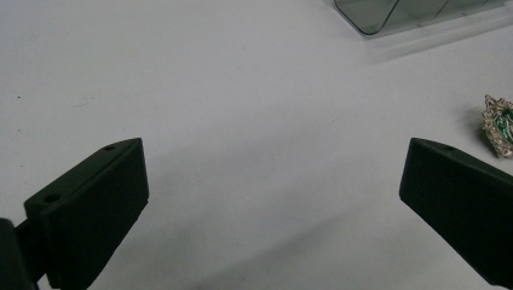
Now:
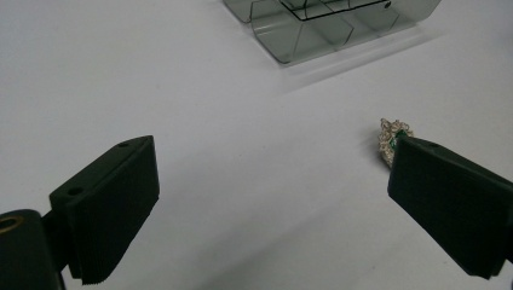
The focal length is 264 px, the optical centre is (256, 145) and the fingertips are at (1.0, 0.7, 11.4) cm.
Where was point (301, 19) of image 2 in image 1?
out of view
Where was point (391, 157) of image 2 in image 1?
[497, 137]
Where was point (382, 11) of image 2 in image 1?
out of view
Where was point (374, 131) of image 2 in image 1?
[471, 109]
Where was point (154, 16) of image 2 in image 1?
out of view
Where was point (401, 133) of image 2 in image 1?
[507, 112]
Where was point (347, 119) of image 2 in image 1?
[440, 95]
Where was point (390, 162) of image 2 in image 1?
[495, 142]
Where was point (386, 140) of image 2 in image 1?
[491, 118]
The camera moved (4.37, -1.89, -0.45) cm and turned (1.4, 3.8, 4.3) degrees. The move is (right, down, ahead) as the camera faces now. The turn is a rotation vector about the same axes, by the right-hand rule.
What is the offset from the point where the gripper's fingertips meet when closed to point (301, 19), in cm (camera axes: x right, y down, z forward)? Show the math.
Same point in image 1: out of view, so can't triangulate
Depth by eye ≈ 17.3 cm
Right of the camera = (x - centre x) · depth / focal length = (301 - 256) · 17.3 / 264 = 2.9 cm
Down from the camera = (y - centre y) · depth / focal length = (19 - 145) · 17.3 / 264 = -8.3 cm
From the fingertips = (right, down, depth) - fingertips = (2.9, -8.3, 17.3) - (1.0, 0.7, 11.4) = (1.9, -9.0, 5.9) cm
Is that point where the fingertips would close? no
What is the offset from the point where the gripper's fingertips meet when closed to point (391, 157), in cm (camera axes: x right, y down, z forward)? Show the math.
Same point in image 1: (497, 137)
Lens distortion: small
With the camera's turn undone = (497, 137) rotated by (-1.4, -3.8, -4.3) degrees = (465, 127)
Disparity in x = 465 - 391 = 74 px
Pixels from centre = 465 - 256 = 209 px
Depth = (focal length · move right - pixels from centre · move ahead) / disparity = (264 · 4.37 - 209 · (-0.45)) / 74 = (1153.68 - (-94.05)) / 74 = 1247.73 / 74 = 16.9 cm
Right of the camera = (x - centre x) · depth / focal length = (391 - 256) · 16.9 / 264 = 8.6 cm
Down from the camera = (y - centre y) · depth / focal length = (157 - 145) · 16.9 / 264 = 0.8 cm
From the fingertips = (right, down, depth) - fingertips = (8.6, 0.8, 16.9) - (1.0, 0.7, 11.4) = (7.6, 0.1, 5.5) cm
Is that point where the fingertips would close? no
